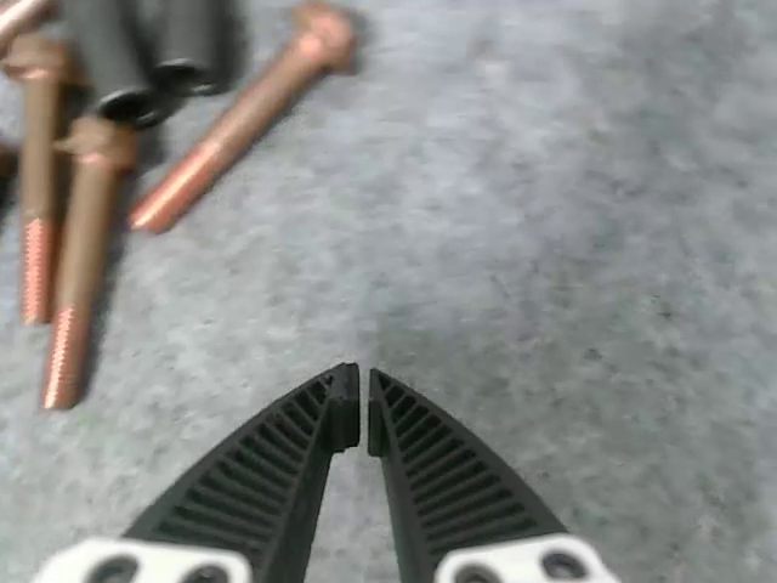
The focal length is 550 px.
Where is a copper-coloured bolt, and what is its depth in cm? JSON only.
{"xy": [103, 148], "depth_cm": 13.6}
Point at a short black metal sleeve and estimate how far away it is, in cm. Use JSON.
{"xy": [101, 29], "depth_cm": 13.7}
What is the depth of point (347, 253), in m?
0.143
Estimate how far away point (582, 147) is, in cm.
14.0
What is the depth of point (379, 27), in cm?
14.8
